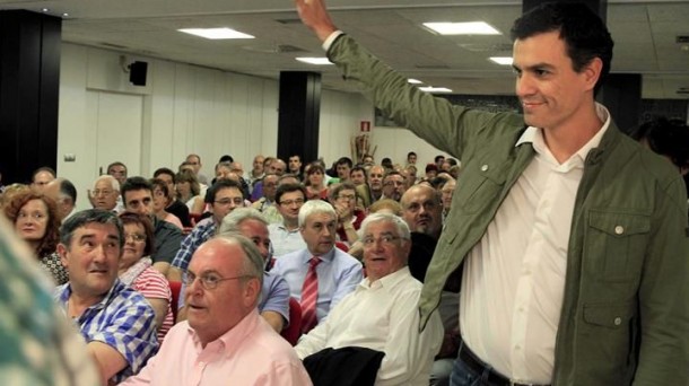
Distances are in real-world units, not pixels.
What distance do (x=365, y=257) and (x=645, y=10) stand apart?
4.37 metres

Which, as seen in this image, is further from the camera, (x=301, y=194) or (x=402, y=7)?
(x=402, y=7)

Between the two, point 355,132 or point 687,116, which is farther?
point 355,132

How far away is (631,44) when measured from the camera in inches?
337

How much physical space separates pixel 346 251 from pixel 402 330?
1.83m

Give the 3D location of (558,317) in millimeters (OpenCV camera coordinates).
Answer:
(414, 241, 1437)

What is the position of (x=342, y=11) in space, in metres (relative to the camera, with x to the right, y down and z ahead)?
(-0.02, -1.67, 6.86)

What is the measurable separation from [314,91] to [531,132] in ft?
40.3

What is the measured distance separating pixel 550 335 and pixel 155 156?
39.1 feet

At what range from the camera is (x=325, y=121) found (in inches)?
734

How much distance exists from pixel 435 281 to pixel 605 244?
37cm

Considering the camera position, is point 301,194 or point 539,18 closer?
point 539,18

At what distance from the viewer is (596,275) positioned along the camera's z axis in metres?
1.36

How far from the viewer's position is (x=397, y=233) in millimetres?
3338

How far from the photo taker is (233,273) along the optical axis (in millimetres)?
2332

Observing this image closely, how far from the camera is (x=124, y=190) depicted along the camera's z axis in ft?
17.1

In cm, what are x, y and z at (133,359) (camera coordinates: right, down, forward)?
(-68, 54, 241)

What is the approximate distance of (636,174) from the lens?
1401 mm

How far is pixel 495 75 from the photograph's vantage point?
505 inches

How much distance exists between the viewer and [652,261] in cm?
135

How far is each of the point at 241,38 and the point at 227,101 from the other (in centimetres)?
550

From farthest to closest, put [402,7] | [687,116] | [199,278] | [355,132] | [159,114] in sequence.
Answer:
1. [355,132]
2. [687,116]
3. [159,114]
4. [402,7]
5. [199,278]

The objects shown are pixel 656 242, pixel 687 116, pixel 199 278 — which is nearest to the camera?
pixel 656 242
